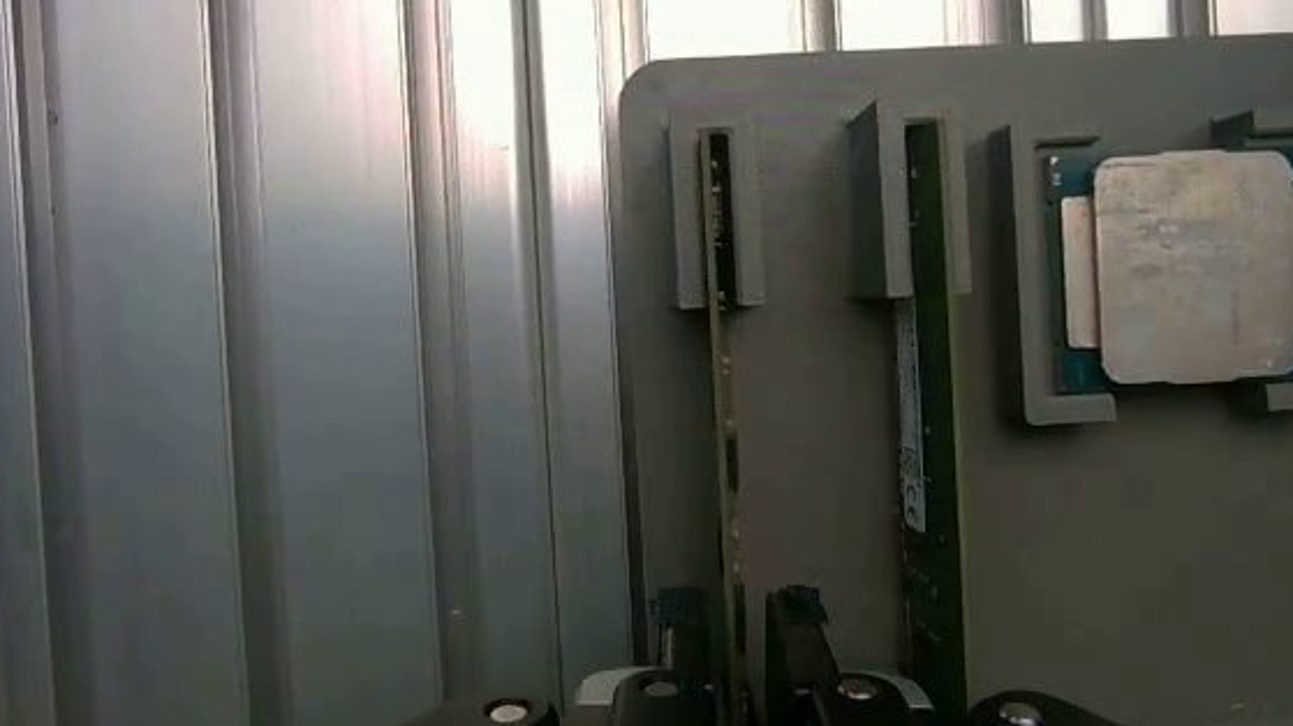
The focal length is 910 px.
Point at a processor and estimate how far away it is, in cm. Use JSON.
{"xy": [1194, 269], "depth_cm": 16.9}
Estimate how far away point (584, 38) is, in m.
0.19
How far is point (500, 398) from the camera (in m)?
0.19
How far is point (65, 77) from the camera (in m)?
0.19
